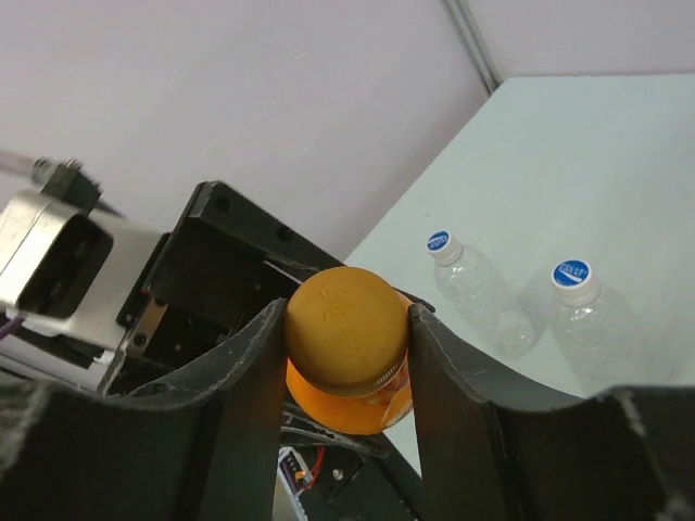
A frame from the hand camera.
Operator: Can you tell me which is farther away, the orange bottle at (345,319) or the cap at (576,282)?
A: the orange bottle
B: the cap
Robot: B: the cap
Operator: Determine whether the cap at (576,282) is narrower than 6 cm.
A: Yes
B: No
Robot: A: Yes
Operator: How much jaw opening does the orange bottle at (345,319) require?
A: 3.5 cm
B: 6.6 cm
C: 1.9 cm
Robot: A: 3.5 cm
Operator: dist the cap at (576,282) to the orange bottle at (345,319)?
A: 24.7 cm
B: 90.1 cm
C: 58.6 cm
D: 38.1 cm
Robot: A: 24.7 cm
